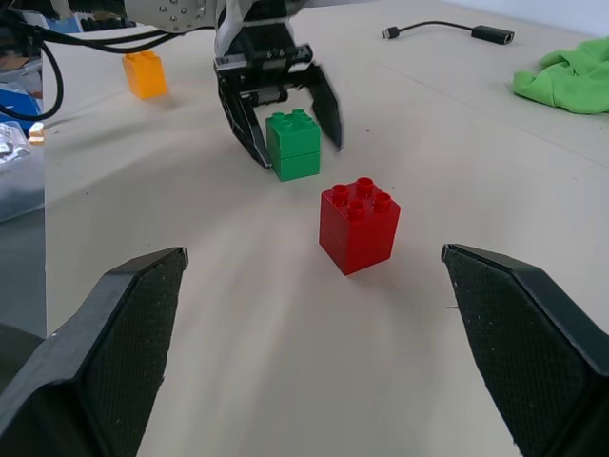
Operator: To spot the yellow-orange cube located at (146, 75) near the beginning of an edge-to-edge sweep of the photo, should the sweep begin at the right or left edge?
A: right B: left
Robot: B
Operator: With a depth crop keeping only points farther than some threshold, which of the yellow-orange cube located at (146, 75) or the red cube located at (359, 226) could be kept while the other is removed?
A: the yellow-orange cube B: the red cube
Robot: A
Operator: Which way in the image should the yellow-orange cube located at (146, 75) be dragged so it ends up nearer the red cube located at (359, 226), right or left?
A: right B: left
Robot: A
